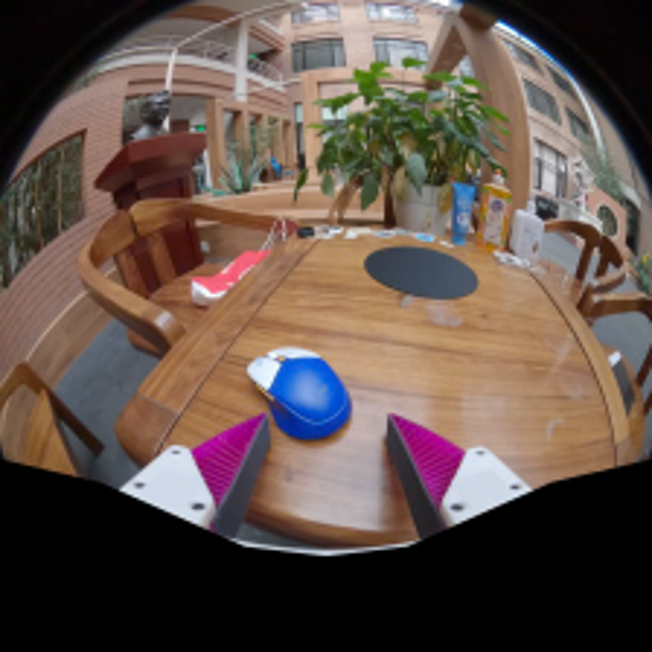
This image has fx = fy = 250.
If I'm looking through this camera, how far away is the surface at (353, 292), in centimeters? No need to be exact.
I'd estimate 37 centimeters.
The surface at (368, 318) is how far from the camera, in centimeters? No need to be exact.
About 32 centimeters from the camera.
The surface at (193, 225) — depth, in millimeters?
Around 1503 millimeters.
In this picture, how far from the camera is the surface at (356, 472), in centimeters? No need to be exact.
Approximately 17 centimeters.
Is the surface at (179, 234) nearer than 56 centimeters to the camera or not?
no
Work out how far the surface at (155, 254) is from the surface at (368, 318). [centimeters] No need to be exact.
Approximately 89 centimeters.
